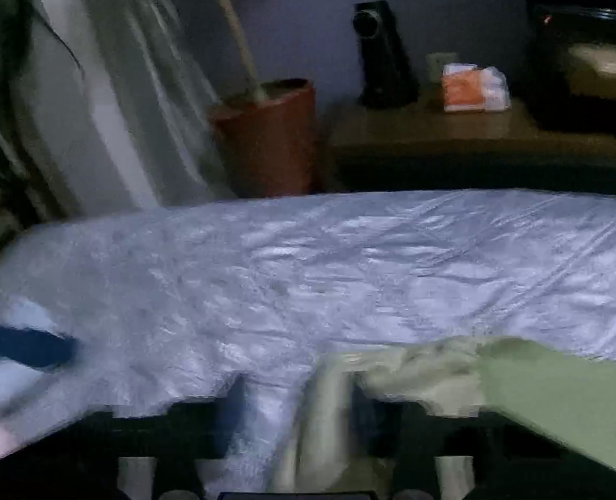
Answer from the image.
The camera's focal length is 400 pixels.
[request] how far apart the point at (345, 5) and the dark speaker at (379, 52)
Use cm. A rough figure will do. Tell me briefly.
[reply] It comes to 28 cm.
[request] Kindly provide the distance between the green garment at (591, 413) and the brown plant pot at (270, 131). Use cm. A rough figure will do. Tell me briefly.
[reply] About 75 cm.
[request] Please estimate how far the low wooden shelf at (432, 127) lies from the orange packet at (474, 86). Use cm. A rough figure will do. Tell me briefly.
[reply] About 14 cm apart.
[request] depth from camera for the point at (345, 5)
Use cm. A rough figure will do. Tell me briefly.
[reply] That's 93 cm.
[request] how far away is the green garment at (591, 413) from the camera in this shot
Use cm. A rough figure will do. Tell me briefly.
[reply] 12 cm.
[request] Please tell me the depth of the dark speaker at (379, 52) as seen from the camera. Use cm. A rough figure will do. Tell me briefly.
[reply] Its depth is about 79 cm.
